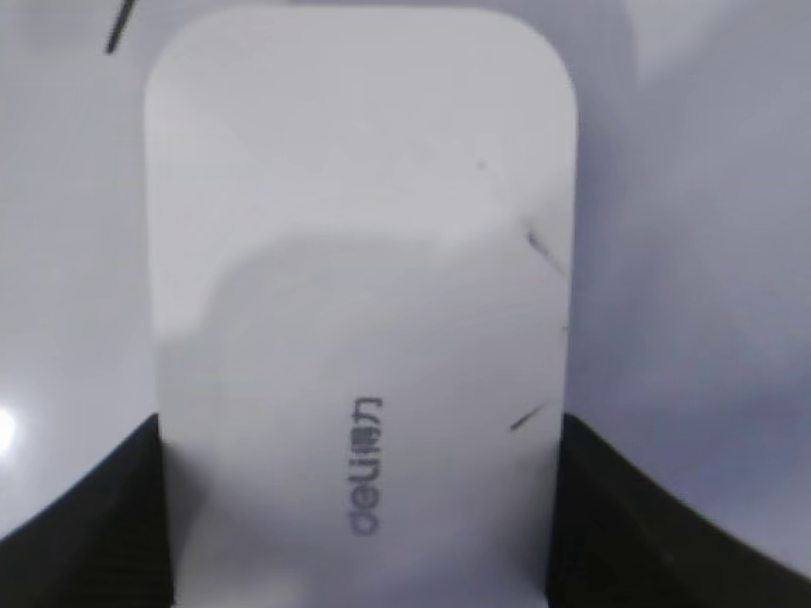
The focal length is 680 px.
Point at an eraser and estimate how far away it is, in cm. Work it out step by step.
Location: (364, 280)
Endpoints: (154, 338), (567, 338)
Apparent size = 567 - 154 = 413 px
Real size ≈ 5.9 cm
Depth = focal length · real size / apparent size = 680 · 5.9 / 413 = 9.7 cm
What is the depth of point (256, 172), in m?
0.092
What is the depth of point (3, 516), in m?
0.155
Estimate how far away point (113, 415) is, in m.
0.148
